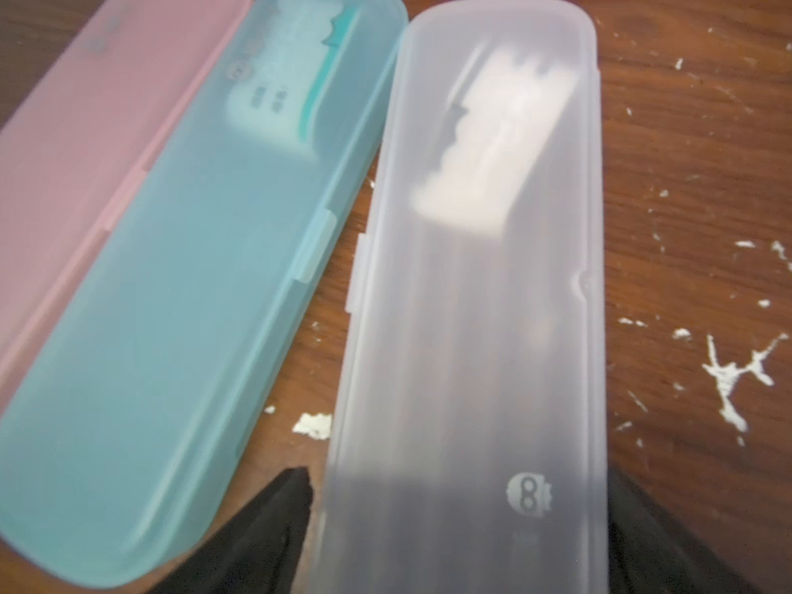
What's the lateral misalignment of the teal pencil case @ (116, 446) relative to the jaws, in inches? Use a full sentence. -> The left-right offset of the teal pencil case @ (116, 446) with respect to the end effector is 4.2 in to the left.
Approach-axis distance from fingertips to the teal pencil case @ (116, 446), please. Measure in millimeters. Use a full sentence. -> Along where the gripper points, the separation between its tips and the teal pencil case @ (116, 446) is 14 mm.
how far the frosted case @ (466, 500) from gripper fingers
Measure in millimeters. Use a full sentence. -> The straight-line distance between the gripper tips and the frosted case @ (466, 500) is 9 mm.
